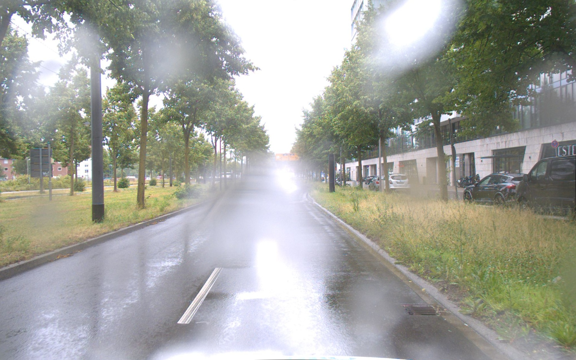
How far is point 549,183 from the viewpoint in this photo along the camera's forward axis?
47.6 feet

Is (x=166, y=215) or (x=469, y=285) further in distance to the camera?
(x=166, y=215)

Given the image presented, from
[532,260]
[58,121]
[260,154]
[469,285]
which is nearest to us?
[469,285]

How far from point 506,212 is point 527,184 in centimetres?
368

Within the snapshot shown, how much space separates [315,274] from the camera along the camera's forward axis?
742 centimetres

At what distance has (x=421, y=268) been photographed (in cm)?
768

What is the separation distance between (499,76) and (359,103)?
1638cm

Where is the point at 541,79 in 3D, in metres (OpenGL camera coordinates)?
(6.86, 2.56, -13.33)

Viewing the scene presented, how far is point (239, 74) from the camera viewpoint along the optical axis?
63.9 ft

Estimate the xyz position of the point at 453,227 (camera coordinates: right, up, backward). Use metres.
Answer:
(3.66, -1.09, -11.01)

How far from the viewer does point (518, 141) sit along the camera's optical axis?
130 feet

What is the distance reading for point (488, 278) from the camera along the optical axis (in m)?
5.91

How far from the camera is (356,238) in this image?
45.7ft

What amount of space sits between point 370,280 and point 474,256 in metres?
1.61

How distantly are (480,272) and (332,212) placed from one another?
13321mm

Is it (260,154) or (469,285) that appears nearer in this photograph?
(469,285)

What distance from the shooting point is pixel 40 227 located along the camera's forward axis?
537 inches

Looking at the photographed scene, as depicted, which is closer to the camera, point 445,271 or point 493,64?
point 445,271

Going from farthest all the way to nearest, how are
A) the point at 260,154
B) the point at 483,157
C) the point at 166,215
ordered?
1. the point at 260,154
2. the point at 483,157
3. the point at 166,215

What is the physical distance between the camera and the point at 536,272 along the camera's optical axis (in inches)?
244

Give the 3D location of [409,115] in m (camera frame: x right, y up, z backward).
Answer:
(7.16, 3.63, -29.71)

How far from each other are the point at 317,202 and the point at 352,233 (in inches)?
514

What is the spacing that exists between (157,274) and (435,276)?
4.21 m
